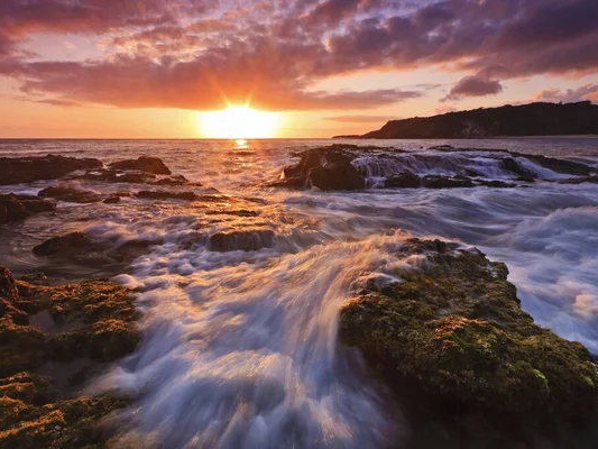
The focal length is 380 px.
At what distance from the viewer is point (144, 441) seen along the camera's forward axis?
286cm

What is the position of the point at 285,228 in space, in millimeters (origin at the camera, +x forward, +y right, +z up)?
(8771, -317, -92)

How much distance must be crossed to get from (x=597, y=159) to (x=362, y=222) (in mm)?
26776

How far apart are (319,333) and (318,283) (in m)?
0.98

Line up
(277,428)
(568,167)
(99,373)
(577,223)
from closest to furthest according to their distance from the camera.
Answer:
(277,428) < (99,373) < (577,223) < (568,167)

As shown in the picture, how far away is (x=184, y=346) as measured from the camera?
13.1ft

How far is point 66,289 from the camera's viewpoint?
204 inches

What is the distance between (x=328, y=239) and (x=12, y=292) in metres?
5.80

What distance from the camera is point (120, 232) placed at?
8581mm

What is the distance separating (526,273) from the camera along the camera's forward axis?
6.63m

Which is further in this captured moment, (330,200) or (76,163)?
(76,163)

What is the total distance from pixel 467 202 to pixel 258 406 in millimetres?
12377

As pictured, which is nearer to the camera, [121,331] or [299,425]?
[299,425]

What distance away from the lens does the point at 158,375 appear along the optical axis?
11.8 ft

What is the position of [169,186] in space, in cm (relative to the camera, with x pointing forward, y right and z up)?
(1684, -582, 169)

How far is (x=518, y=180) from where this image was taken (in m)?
19.5

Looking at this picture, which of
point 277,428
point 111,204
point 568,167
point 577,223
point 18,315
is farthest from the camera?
point 568,167

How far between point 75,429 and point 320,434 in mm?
1852

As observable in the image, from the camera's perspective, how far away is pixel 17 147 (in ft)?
190

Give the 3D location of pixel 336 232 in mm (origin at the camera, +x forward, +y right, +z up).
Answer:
(9299, 914, -209)

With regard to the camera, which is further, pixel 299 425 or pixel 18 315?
pixel 18 315

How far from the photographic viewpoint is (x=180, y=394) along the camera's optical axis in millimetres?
3346

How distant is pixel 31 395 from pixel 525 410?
158 inches
